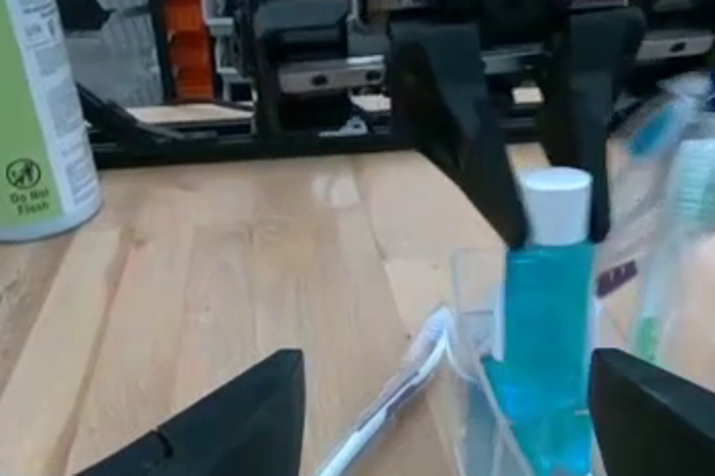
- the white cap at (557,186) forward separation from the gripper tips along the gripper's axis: 0.106 m
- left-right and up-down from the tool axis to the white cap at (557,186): 0.044 m right; 0.005 m up
